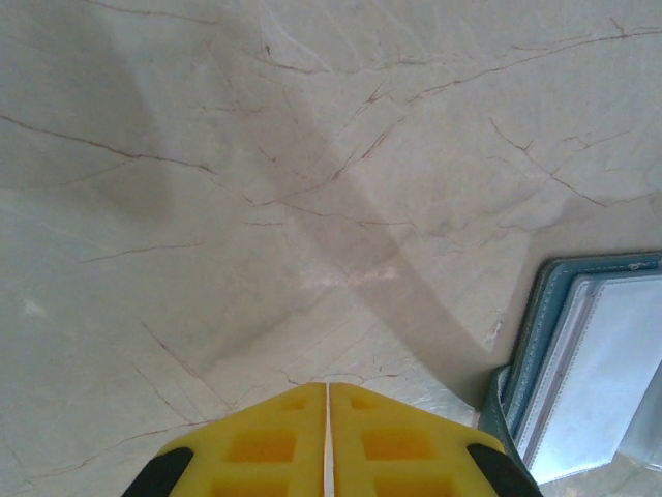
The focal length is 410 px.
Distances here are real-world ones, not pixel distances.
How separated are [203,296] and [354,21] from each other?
0.07 meters

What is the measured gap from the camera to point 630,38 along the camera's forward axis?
0.360 feet

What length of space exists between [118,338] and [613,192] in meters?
0.15

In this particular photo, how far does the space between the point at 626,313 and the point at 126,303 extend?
0.523 ft

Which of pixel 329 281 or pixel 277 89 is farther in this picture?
pixel 329 281

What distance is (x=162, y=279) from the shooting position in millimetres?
89

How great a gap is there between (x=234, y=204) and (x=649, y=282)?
145 millimetres

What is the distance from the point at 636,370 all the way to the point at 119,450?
0.19m

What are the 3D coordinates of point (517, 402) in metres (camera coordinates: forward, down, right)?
(0.146, 0.055, 0.070)

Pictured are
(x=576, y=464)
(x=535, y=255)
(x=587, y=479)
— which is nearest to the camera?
(x=535, y=255)

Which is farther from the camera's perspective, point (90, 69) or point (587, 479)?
point (587, 479)

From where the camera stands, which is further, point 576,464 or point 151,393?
point 576,464

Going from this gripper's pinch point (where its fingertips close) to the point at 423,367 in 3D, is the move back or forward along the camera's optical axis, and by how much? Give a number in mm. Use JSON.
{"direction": "forward", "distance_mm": 37}

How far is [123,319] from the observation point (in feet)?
0.29

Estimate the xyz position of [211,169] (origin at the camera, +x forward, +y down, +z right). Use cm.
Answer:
(8.4, -1.7, -2.3)

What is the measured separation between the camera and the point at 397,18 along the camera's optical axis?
0.09 meters

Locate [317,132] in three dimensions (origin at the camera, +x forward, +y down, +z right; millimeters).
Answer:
(89, -26, -2)

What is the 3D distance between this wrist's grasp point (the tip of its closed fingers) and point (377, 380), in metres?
0.04

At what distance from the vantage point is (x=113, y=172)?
0.253 ft

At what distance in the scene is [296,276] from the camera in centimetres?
10.1

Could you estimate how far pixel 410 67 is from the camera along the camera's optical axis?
9.1 centimetres

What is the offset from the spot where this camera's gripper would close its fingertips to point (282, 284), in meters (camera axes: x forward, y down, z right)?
(0.007, -0.027, -0.011)

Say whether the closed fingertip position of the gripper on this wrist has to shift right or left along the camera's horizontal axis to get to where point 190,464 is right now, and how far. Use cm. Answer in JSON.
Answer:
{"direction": "left", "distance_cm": 2.1}

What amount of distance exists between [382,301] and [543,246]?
58 millimetres

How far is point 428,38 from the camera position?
90mm

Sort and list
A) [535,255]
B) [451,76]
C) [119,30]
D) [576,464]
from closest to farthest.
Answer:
[119,30], [451,76], [535,255], [576,464]

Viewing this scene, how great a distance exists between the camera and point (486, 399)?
14.5cm
